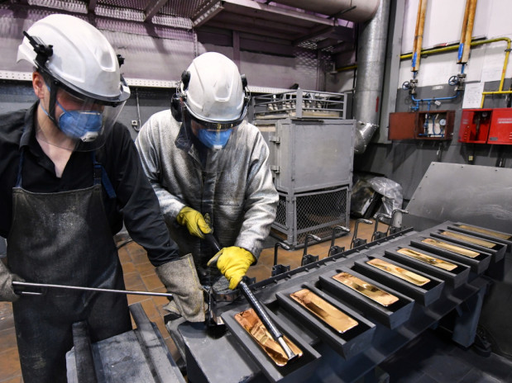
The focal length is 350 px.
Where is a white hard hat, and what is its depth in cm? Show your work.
Location: (75, 57)
Endpoints: (30, 27), (129, 94)
Span in the image = sqrt((129 - 30)**2 + (94 - 27)**2) = 120 px
Actual span ~ 31.9 cm
Depth = focal length * actual span / span in the image = 350 * 31.9 / 120 = 93.0 cm
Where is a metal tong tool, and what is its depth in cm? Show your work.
Location: (257, 306)
Endpoints: (208, 235), (292, 357)
Span in the image = sqrt((292 - 208)**2 + (357 - 235)**2) = 148 px
Actual span ~ 40.9 cm
Depth = focal length * actual span / span in the image = 350 * 40.9 / 148 = 96.7 cm
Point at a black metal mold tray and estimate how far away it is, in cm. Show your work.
Location: (264, 360)
Endpoints: (222, 313), (308, 377)
Span in the image = sqrt((308 - 222)**2 + (377 - 313)**2) = 107 px
Actual span ~ 26.1 cm
Depth = focal length * actual span / span in the image = 350 * 26.1 / 107 = 85.4 cm
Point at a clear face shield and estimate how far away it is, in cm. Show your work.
Location: (78, 119)
Endpoints: (40, 107), (112, 125)
Span in the image = sqrt((112 - 40)**2 + (125 - 107)**2) = 74 px
Actual span ~ 21.0 cm
Depth = focal length * actual span / span in the image = 350 * 21.0 / 74 = 99.3 cm
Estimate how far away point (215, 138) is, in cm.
131.6
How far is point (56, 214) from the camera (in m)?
1.082
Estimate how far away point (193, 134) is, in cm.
137.2
